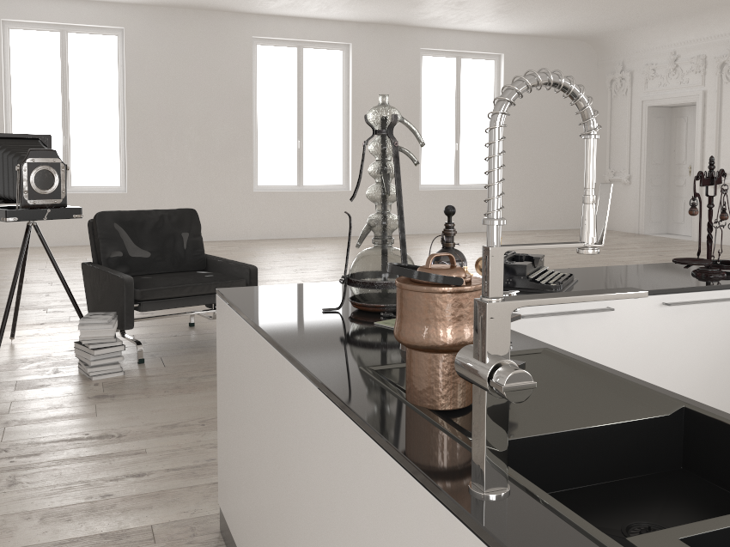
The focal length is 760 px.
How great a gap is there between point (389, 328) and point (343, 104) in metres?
11.9

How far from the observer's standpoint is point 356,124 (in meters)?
13.5

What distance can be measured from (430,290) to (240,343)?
114 cm

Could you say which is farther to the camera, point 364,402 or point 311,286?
point 311,286

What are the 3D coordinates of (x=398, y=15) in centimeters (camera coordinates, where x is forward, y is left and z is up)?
(1250, -57, 435)

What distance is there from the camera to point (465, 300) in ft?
4.45

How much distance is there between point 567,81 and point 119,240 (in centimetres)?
508

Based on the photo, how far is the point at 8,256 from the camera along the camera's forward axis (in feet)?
35.2

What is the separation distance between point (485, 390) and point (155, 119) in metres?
12.1

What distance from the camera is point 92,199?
477 inches

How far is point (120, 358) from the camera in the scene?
190 inches

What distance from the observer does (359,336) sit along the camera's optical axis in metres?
1.98

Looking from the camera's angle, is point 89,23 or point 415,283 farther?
point 89,23

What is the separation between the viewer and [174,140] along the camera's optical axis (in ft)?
40.8

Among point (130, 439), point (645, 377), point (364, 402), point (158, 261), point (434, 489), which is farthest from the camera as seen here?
point (158, 261)

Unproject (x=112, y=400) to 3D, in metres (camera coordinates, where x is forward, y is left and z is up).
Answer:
(4.34, 1.41, -0.70)

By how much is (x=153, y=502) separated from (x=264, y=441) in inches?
47.7

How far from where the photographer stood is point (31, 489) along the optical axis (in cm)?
320

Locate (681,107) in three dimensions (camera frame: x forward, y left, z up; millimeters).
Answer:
(13869, -5929, 3097)

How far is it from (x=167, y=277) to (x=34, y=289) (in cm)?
335

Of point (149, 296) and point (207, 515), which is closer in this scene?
point (207, 515)

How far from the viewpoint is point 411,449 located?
1213 millimetres

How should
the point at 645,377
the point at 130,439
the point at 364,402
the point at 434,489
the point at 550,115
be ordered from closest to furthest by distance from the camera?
the point at 434,489 < the point at 364,402 < the point at 645,377 < the point at 130,439 < the point at 550,115
